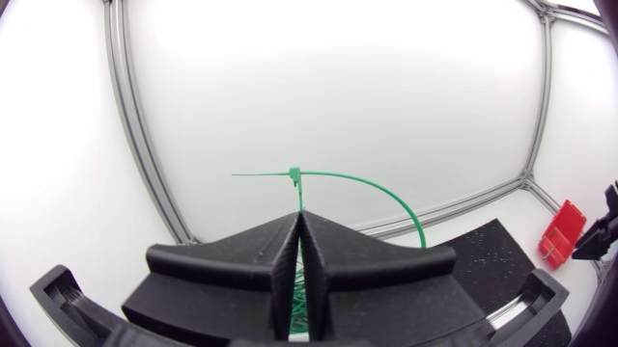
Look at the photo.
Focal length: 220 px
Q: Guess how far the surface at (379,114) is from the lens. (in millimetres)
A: It's about 438 millimeters away.
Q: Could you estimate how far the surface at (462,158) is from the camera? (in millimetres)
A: Estimated at 516 millimeters.
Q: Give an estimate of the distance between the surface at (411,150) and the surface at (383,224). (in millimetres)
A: 224 millimeters or so.
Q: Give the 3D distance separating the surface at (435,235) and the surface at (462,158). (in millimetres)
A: I'd say 240 millimeters.
